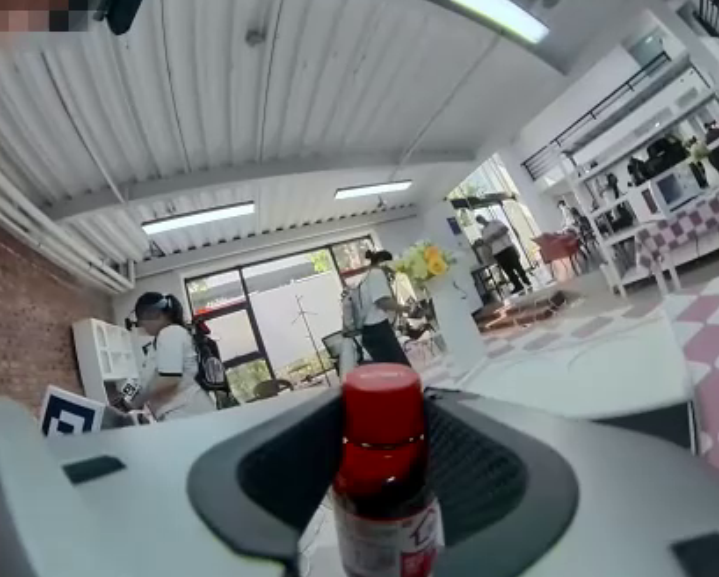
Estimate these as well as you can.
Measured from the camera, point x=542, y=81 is 242.5 centimetres away.
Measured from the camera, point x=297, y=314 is 450.5 centimetres away.
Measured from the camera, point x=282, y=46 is 144.8 centimetres away.
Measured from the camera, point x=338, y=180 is 366.4 centimetres away.
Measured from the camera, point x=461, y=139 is 354.6 centimetres away.
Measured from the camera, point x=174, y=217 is 245.1 centimetres away.
